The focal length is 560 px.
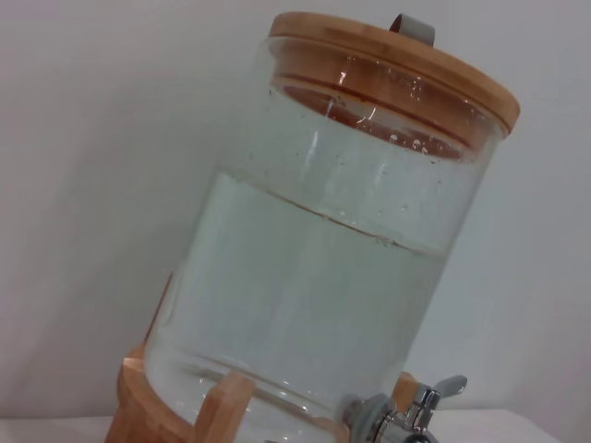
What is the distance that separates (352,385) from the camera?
303 mm

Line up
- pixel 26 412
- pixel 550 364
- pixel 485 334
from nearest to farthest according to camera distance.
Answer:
pixel 26 412, pixel 485 334, pixel 550 364

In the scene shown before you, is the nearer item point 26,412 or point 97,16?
point 97,16

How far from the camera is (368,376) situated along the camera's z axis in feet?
0.998

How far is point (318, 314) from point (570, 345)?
755 millimetres

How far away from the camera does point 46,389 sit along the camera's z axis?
0.427 m

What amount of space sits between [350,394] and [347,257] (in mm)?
78

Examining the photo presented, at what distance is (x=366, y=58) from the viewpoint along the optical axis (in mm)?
272

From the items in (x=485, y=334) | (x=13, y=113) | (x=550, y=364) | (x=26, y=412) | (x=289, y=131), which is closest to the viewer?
(x=289, y=131)

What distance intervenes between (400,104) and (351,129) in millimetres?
26

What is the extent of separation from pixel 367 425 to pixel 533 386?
0.684 meters

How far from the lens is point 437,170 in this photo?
0.289 m

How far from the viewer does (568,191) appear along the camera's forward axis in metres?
0.733

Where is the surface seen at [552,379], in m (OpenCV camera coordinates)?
(0.419, 0.248, 0.905)

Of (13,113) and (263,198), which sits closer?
(263,198)

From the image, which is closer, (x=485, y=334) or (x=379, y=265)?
(x=379, y=265)

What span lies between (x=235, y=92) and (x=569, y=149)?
0.465 metres

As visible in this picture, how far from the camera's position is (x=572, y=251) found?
0.795m

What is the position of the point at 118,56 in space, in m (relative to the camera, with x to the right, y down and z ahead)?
(-0.116, -0.114, 0.384)

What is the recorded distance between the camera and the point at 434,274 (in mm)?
303

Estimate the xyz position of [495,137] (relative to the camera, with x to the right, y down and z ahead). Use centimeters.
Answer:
(11.0, -4.7, 30.4)

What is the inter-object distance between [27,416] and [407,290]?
304 mm

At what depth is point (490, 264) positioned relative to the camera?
70.4 cm
